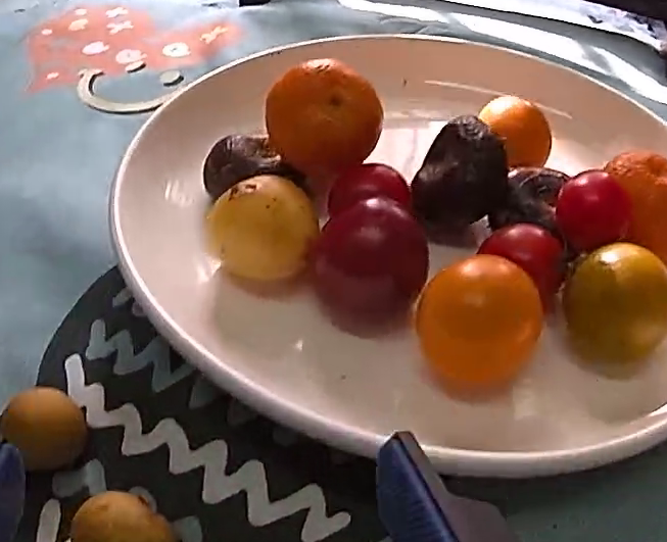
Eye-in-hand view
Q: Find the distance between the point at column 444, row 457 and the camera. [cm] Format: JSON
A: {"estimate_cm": 14.3}
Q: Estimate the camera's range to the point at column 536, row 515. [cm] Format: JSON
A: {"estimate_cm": 16.4}
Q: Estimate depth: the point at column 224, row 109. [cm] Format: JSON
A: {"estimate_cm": 28.8}
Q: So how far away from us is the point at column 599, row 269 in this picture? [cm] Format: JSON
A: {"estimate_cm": 18.6}
